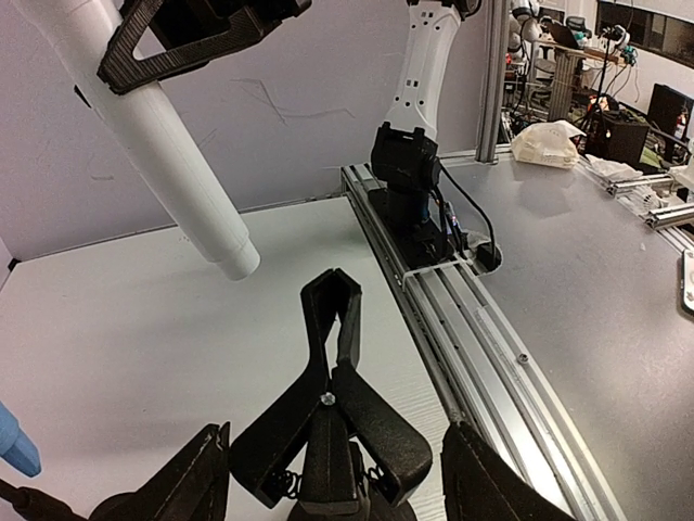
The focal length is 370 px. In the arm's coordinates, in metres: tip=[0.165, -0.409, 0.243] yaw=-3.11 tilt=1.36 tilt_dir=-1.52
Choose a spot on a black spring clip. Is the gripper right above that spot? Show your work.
Black spring clip: pixel (331, 402)
Where the gripper would land: (335, 445)
Offset right in the image ~ 0.000 m
Offset up in the image ~ 0.008 m
Image right, in the arm's axes = (cos(yaw), sin(yaw)) = (cos(-3.11), sin(-3.11)) = (-1.000, -0.032)
Image up, in the arm's axes = (-sin(yaw), cos(yaw)) = (0.032, -1.000)
Move = offset right * image right + offset up * image up = 0.000 * (-1.000, -0.032) + 0.008 * (0.032, -1.000) = (0.000, -0.008) m
Goal = tip + move = (0.165, -0.409) + (0.000, -0.008) = (0.165, -0.417) m
Distance to move = sqrt(0.000**2 + (-0.008)**2) = 0.008 m
Lined up (within 0.02 m)? 0.008 < 0.02, so yes
